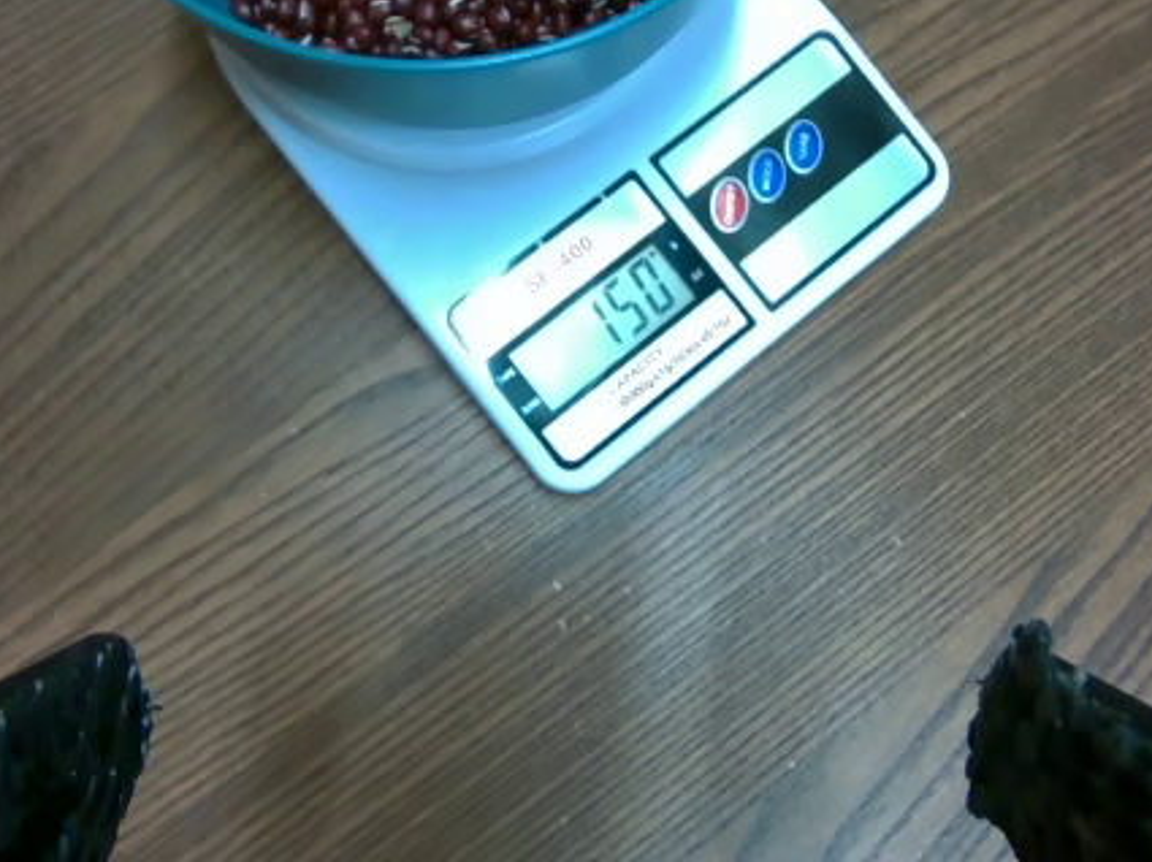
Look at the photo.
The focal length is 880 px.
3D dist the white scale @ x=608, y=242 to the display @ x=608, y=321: 2.2 centimetres
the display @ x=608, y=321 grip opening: 2.1 centimetres
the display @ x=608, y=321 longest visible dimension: 5.1 centimetres
